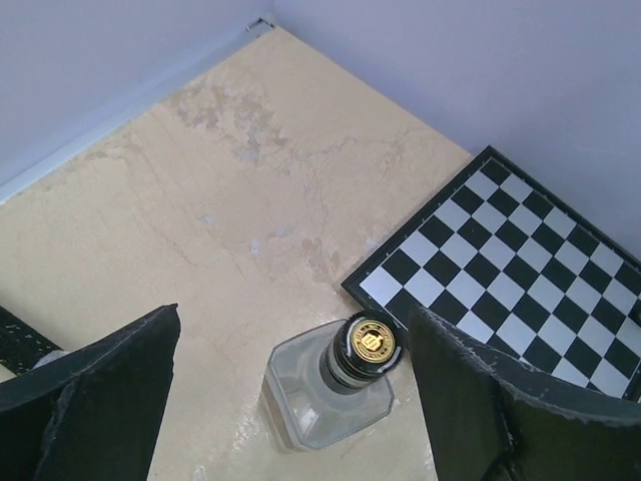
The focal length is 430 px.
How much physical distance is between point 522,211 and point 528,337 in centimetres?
17.1

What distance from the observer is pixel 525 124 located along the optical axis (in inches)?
22.69

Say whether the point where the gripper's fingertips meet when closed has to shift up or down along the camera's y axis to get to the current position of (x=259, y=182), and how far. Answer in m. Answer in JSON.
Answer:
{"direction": "up", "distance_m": 0.099}

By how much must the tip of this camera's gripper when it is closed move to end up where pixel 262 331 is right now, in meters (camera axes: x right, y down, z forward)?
(-0.052, 0.072, 0.312)

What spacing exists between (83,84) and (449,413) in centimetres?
57.7

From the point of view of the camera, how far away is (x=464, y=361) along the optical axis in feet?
0.311

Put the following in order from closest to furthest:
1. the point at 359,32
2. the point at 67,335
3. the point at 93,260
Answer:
the point at 67,335, the point at 93,260, the point at 359,32

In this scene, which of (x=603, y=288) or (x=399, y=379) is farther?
(x=603, y=288)

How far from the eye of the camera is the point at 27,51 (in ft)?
1.468

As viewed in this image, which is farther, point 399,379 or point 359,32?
point 359,32

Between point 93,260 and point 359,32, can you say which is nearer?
point 93,260

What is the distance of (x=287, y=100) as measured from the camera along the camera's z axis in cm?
62.5

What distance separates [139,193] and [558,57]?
0.518 m

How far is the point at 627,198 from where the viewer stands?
55.4 cm

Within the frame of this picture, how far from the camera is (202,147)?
0.563m

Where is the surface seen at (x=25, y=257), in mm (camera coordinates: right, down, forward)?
(-320, 18, 458)

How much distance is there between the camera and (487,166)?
59.3 cm

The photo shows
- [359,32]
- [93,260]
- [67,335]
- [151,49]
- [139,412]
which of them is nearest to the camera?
[139,412]

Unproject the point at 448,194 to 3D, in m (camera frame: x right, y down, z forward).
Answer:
(0.165, -0.059, 0.559)

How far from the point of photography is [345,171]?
1.898 ft

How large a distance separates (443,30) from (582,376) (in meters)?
0.452

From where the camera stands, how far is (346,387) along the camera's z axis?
0.202 m

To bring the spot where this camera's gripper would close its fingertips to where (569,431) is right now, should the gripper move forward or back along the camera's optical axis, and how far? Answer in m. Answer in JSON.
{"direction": "back", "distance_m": 0.092}

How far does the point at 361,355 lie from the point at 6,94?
493 millimetres

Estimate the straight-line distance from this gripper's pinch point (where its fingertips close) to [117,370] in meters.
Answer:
0.062

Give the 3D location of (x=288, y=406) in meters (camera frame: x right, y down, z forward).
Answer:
(-0.018, 0.094, 0.243)

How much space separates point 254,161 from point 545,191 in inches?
15.55
